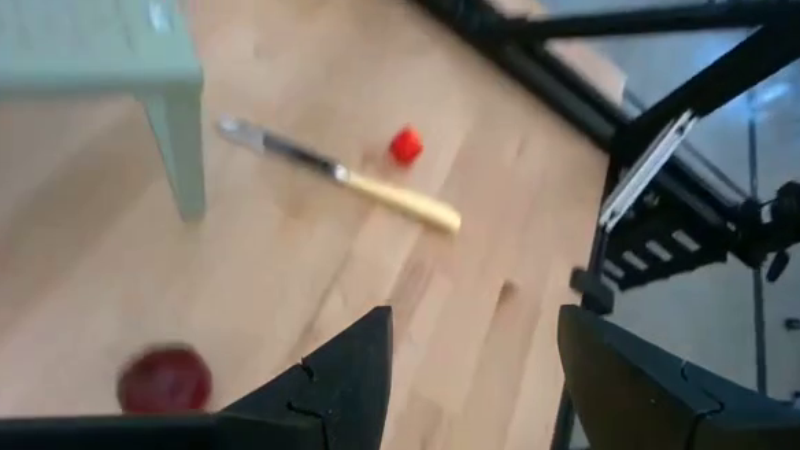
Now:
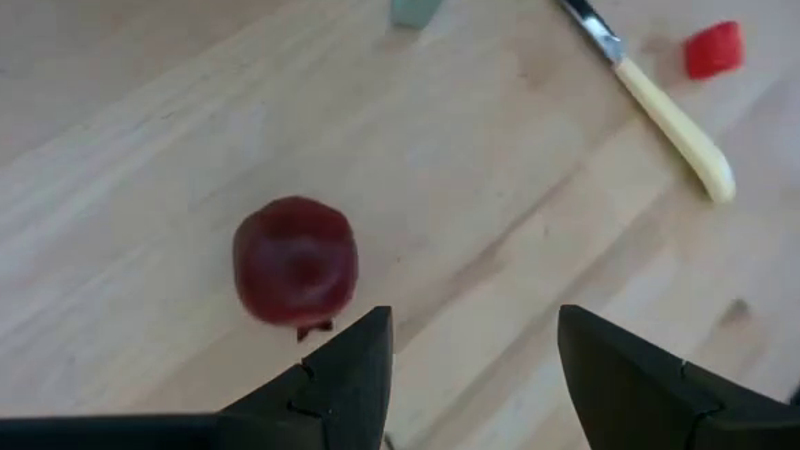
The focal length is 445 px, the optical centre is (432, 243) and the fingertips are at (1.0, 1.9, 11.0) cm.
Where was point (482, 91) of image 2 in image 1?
[261, 234]
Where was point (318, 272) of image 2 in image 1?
[181, 386]
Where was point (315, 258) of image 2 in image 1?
[178, 381]
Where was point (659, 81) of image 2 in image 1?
[382, 177]
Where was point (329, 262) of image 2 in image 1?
[187, 377]
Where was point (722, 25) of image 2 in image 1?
[404, 127]
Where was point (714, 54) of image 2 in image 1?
[404, 148]
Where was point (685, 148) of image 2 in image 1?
[416, 211]
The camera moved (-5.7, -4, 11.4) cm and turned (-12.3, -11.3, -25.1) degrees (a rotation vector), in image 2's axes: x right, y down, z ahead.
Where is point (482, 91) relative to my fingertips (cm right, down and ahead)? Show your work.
In image 1: (261, 234)
Lens distortion: small
Without the rotation = (261, 234) rotated by (12.3, 11.3, 25.1) degrees = (388, 89)
Shift in x = 388 − 482 = -94 px
Pixels from centre = 388 − 432 = -44 px
Depth = (focal length × move right − pixels from centre × move ahead) / shift = (445 × (-5.7) − (-44) × 11.4) / (-94) = (-2536.5 − (-501.6)) / (-94) = -2034.9 / (-94) = 21.6 cm
Right of the camera = (x − centre x) × depth / focal length = (482 − 432) × 21.6 / 445 = 2.4 cm
Down from the camera = (y − centre y) × depth / focal length = (91 − 243) × 21.6 / 445 = -7.4 cm
From the fingertips = (right, down, depth) − fingertips = (2.4, -7.4, 21.6) − (1.0, 1.9, 11.0) = (1.4, -9.3, 10.6) cm
Between the fingers? no
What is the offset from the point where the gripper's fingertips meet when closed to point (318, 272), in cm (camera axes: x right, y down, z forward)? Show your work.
In image 1: (181, 386)
Lens distortion: small
Without the rotation = (181, 386) rotated by (12.3, 11.3, 25.1) degrees = (275, 193)
Shift in y = 193 − 272 = -79 px
Pixels from centre = 193 − 243 = -50 px
Depth = (focal length × move down − pixels from centre × move ahead) / shift = (445 × (-4) − (-50) × 11.4) / (-79) = (-1780 − (-570)) / (-79) = -1210 / (-79) = 15.3 cm
Right of the camera = (x − centre x) × depth / focal length = (318 − 432) × 15.3 / 445 = -3.9 cm
Down from the camera = (y − centre y) × depth / focal length = (272 − 243) × 15.3 / 445 = 1.0 cm
From the fingertips = (right, down, depth) − fingertips = (-3.9, 1.0, 15.3) − (1.0, 1.9, 11.0) = (-4.9, -0.9, 4.3) cm
Between the fingers? no
